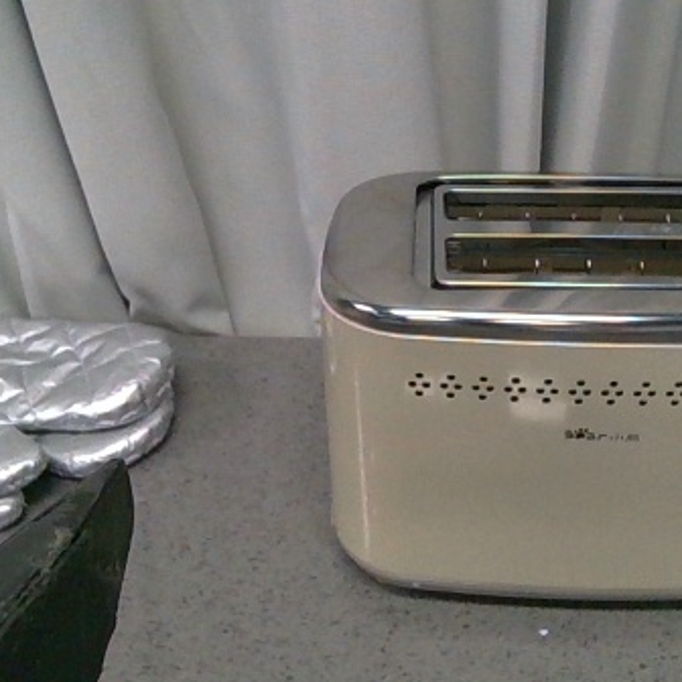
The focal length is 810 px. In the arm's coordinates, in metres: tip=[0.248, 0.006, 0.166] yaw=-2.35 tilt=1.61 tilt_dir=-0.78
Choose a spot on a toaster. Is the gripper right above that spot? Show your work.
Toaster: pixel (591, 376)
Going straight down, the gripper lands: below the picture
Gap right in the picture ≈ 0.072 m
Gap up in the picture ≈ 0.198 m
Picture right, in the arm's axes = (cos(yaw), sin(yaw)) = (cos(-2.35), sin(-2.35)) = (-0.703, -0.711)
Picture up, in the arm's axes = (-sin(yaw), cos(yaw)) = (0.711, -0.703)
Move = gap right × picture right + gap up × picture up = 0.072 × (-0.703, -0.711) + 0.198 × (0.711, -0.703) = (0.090, -0.190) m
Target = tip + move = (0.248, 0.006) + (0.090, -0.190) = (0.338, -0.184) m
Distance to move = √(0.090² + (-0.190)²) = 0.210 m
Lined up (within 0.02 m)? 0.210 ≥ 0.02, so no
